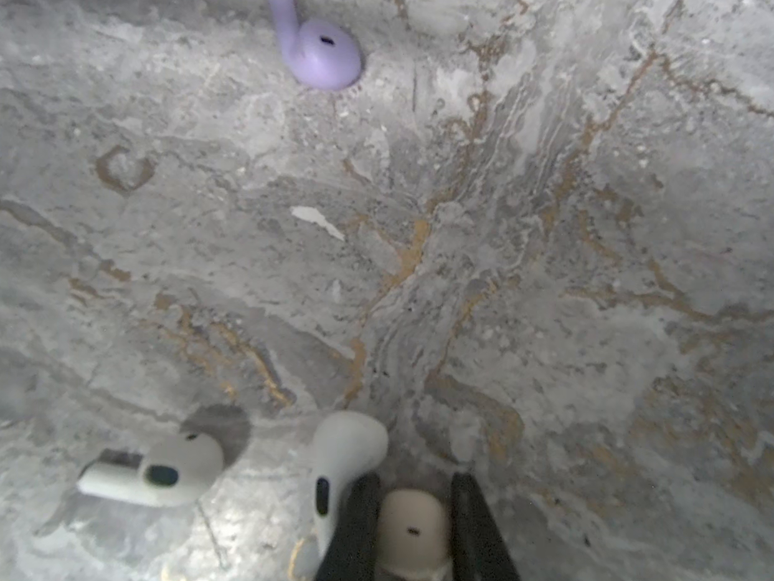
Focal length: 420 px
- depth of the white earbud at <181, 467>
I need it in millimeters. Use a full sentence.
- The depth at the white earbud at <181, 467> is 85 mm.
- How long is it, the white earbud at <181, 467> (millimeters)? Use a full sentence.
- End to end, the white earbud at <181, 467> spans about 29 mm.
